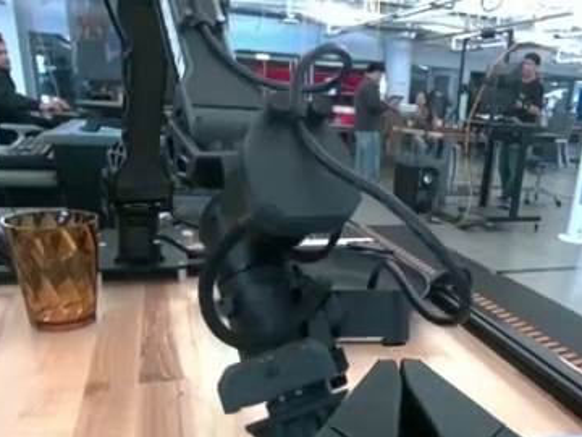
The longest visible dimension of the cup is 13.0 centimetres.
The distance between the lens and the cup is 50.7 centimetres.
